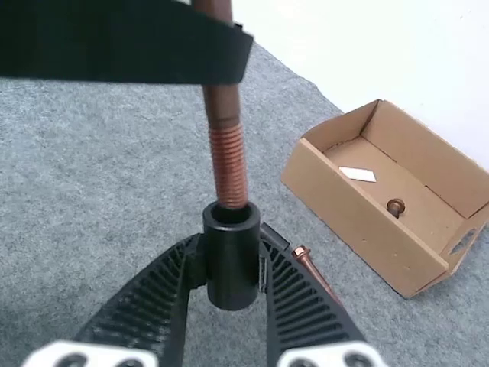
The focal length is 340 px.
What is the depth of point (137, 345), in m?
0.079
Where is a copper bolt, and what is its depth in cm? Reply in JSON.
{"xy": [301, 252], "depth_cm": 33.3}
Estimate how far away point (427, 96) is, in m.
0.458
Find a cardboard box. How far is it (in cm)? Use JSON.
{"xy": [415, 250], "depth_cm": 31.4}
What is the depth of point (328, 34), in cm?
52.8
